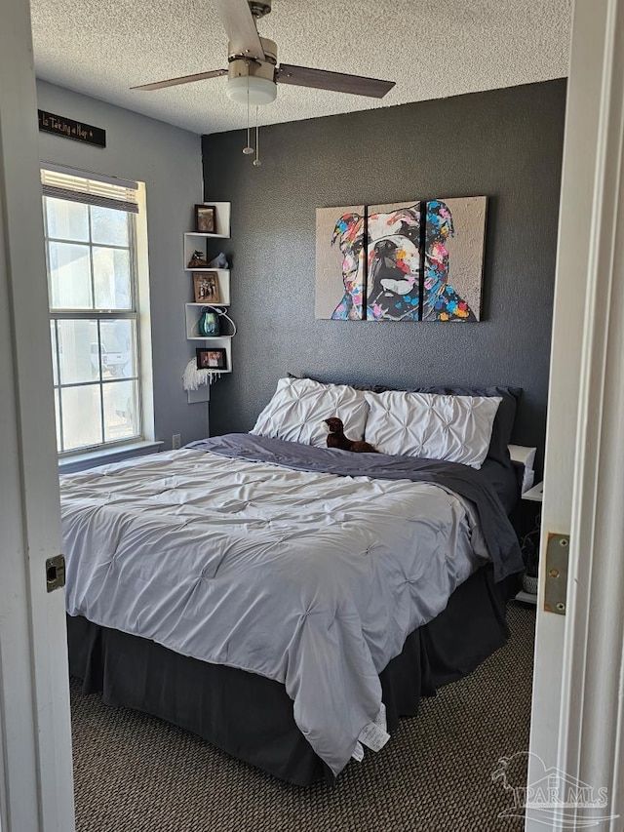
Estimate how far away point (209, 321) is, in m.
4.652
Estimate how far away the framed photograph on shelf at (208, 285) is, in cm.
461.7
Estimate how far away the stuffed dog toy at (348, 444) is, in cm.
364.5
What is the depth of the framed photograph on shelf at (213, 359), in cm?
468.6
